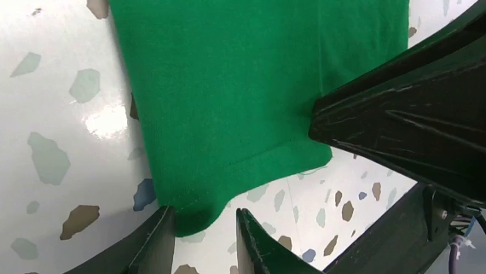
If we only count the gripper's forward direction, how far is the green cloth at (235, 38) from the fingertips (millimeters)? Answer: Roughly 71 millimeters ahead of the tips.
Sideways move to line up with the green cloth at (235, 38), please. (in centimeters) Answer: 1.5 centimeters right or so.
